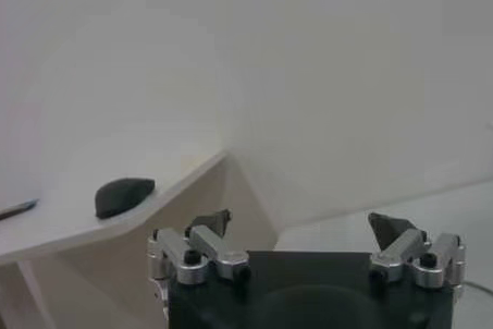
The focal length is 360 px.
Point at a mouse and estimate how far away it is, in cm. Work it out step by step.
Location: (119, 195)
Edges: (96, 206), (154, 181)
Size in pixels = √((154 − 96)² + (206 − 181)²) = 63 px
True size ≈ 8.9 cm
Distance = focal length × true size / size in pixels = 360 × 8.9 / 63 = 50.9 cm
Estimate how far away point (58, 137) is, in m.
0.82
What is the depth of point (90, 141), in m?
0.81
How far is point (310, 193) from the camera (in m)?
0.74
